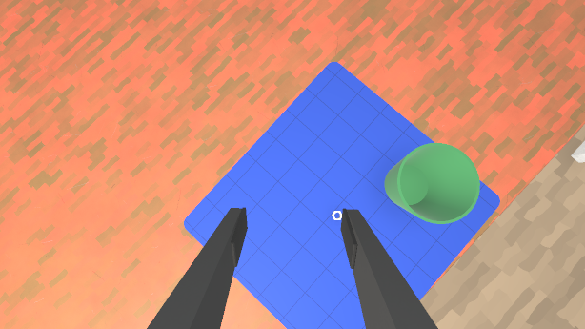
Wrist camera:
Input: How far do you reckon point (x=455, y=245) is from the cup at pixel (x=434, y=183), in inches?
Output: 3.6 in
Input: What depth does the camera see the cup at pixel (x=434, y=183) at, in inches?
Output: 13.3 in
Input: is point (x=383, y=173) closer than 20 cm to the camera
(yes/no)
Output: no
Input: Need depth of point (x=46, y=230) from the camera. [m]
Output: 0.361 m
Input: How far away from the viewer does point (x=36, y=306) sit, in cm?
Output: 35.0 cm
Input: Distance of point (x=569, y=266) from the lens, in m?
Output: 1.171 m
